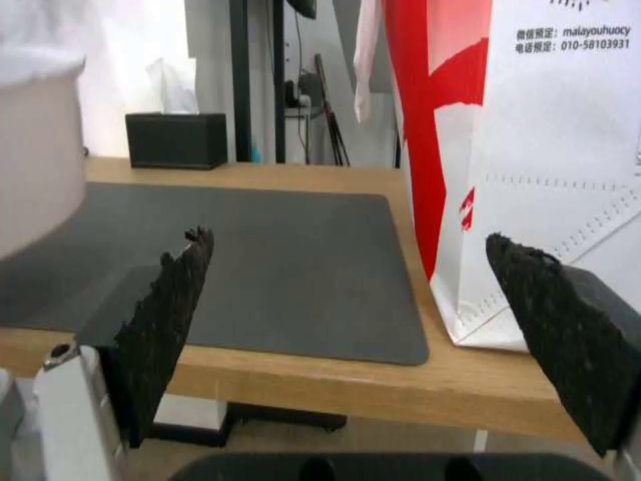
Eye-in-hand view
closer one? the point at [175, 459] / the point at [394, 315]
the point at [394, 315]

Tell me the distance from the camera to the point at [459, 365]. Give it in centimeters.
23.9 cm

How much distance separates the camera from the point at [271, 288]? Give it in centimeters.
33.7 cm

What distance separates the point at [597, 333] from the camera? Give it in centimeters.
7.7 cm

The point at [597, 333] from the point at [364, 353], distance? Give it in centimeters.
18.5 cm

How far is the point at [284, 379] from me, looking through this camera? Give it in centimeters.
23.8 cm

